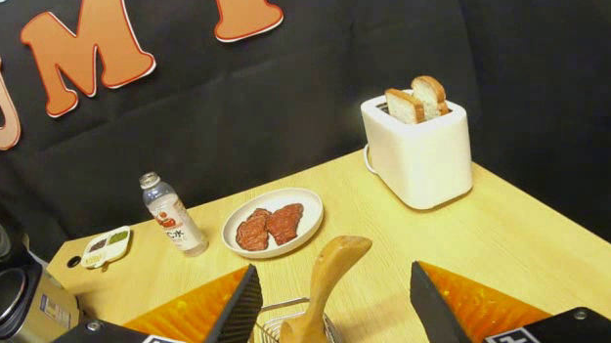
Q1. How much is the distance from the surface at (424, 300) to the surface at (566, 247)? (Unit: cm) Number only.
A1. 30.7

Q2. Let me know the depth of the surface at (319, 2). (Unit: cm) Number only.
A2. 61.9

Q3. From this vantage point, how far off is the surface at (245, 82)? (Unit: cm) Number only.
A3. 69.1

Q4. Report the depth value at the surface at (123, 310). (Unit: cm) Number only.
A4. 44.3

